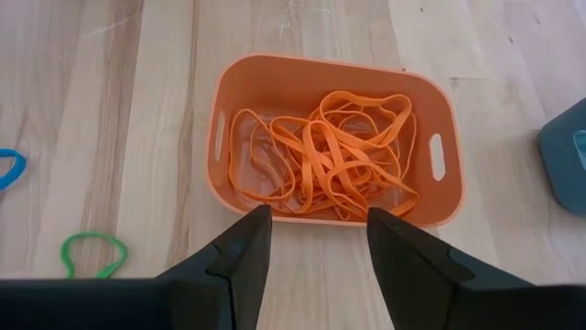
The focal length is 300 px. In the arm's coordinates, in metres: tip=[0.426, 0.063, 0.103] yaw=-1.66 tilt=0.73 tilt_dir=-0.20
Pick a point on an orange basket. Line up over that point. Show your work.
Orange basket: at (334, 137)
Where the gripper would land: (294, 248)
Gap right in the image ≈ 0.024 m
Gap up in the image ≈ 0.068 m
Image right, in the arm's axes = (cos(yaw), sin(yaw)) = (cos(-1.66), sin(-1.66)) = (-0.089, -0.996)
Image up, in the arm's axes = (-sin(yaw), cos(yaw)) = (0.996, -0.089)
Move = gap right × image right + gap up × image up = 0.024 × (-0.089, -0.996) + 0.068 × (0.996, -0.089) = (0.066, -0.030) m
New position = tip + move = (0.426, 0.063) + (0.066, -0.030) = (0.492, 0.033) m
Length of the move = √(0.066² + (-0.030)²) = 0.072 m
Already lined up (within 0.02 m)? 0.072 ≥ 0.02, so no
